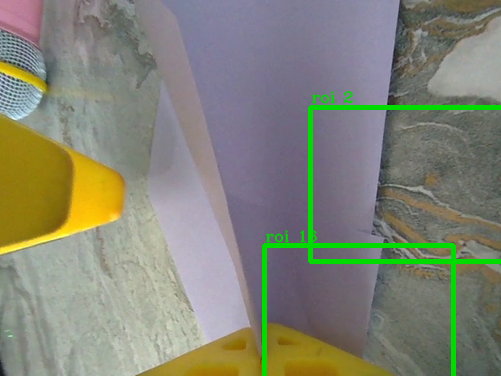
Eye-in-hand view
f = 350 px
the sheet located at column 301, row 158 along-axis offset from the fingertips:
23 millimetres
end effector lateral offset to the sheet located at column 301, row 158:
11 millimetres right
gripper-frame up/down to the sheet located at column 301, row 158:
44 millimetres up
